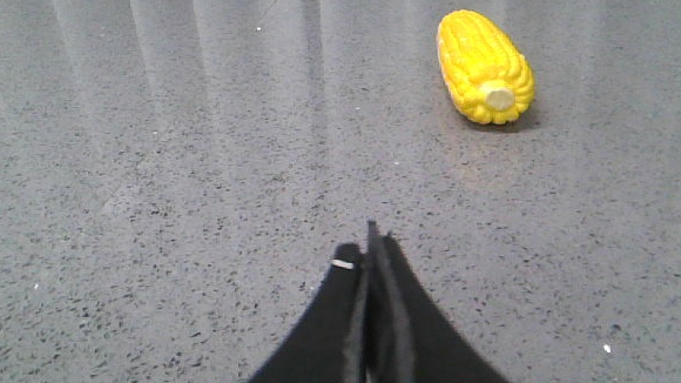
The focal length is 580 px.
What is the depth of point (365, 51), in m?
0.505
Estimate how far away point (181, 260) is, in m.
0.256
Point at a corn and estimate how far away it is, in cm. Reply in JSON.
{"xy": [485, 67], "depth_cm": 34.5}
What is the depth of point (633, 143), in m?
0.340
